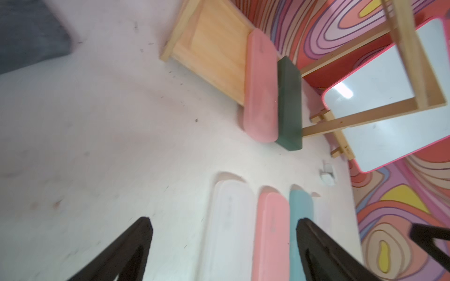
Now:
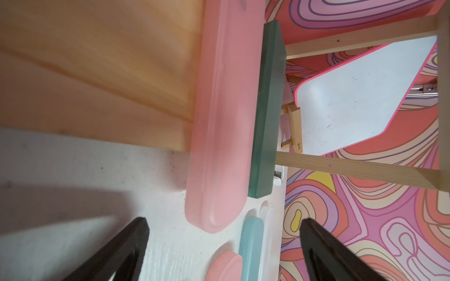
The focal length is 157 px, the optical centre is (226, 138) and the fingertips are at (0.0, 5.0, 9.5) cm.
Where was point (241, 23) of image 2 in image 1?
[261, 58]
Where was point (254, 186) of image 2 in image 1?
[282, 134]
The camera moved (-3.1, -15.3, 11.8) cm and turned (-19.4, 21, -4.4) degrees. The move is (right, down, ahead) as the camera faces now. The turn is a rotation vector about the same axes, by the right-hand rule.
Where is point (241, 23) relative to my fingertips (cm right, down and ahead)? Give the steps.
In image 1: (261, 58)
Lens distortion: small, but non-square pixels can throw off triangulation
Depth by eye ≈ 12.2 cm
Right of the camera ≈ 1.2 cm
Down from the camera ≈ -8.4 cm
From the fingertips = (right, down, depth) − fingertips = (1.2, -8.4, 12.2) − (0.0, 5.0, 9.5) = (1.2, -13.4, 2.7) cm
Between the fingers? no
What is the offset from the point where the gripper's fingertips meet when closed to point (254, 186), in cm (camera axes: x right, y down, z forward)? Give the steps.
In image 1: (282, 134)
Lens distortion: small
With the camera's turn undone = (282, 134) rotated by (19.4, -21, 4.4) degrees = (226, 82)
Shift in y = 82 − 186 = -104 px
Pixels from centre = 82 − 138 = -56 px
Depth = (focal length × move down − pixels from centre × move ahead) ÷ shift = (157 × (-15.3) − (-56) × 11.8) ÷ (-104) = (-2402.1 − (-660.8)) ÷ (-104) = -1741.3 ÷ (-104) = 16.7 cm
Right of the camera ≈ 3.0 cm
Down from the camera ≈ 4.7 cm
From the fingertips = (right, down, depth) − fingertips = (3.0, 4.7, 16.7) − (0.0, 5.0, 9.5) = (3.0, -0.3, 7.2) cm
Between the fingers? no
